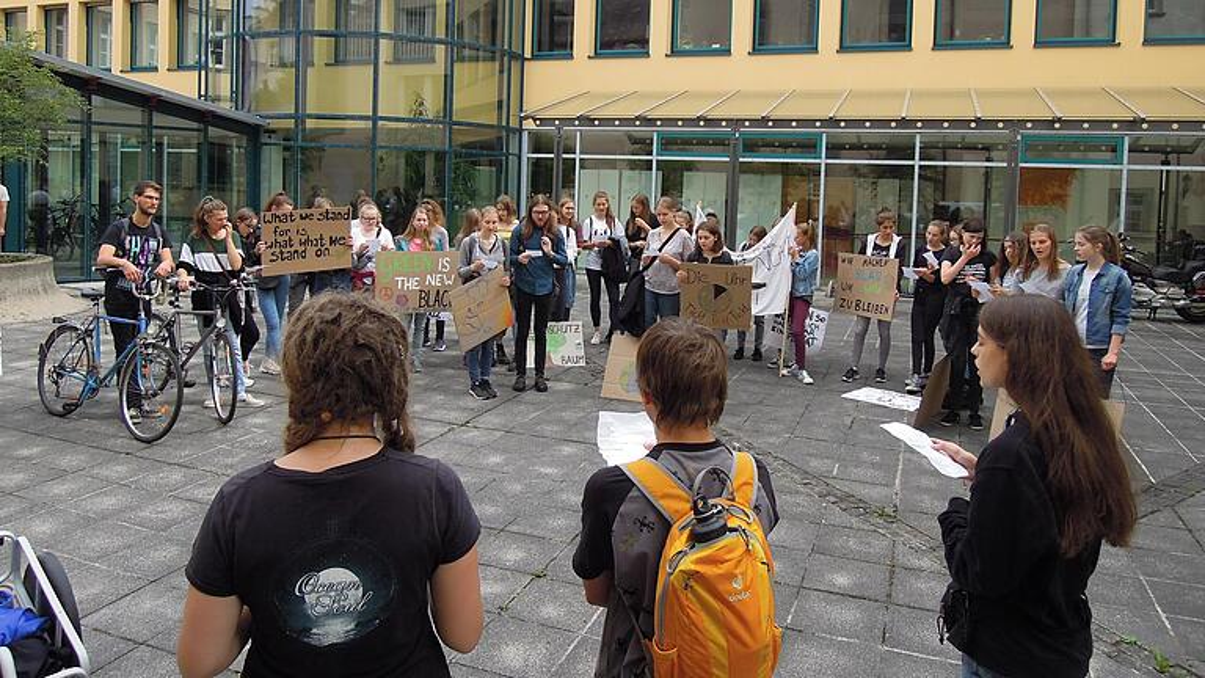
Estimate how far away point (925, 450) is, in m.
3.246
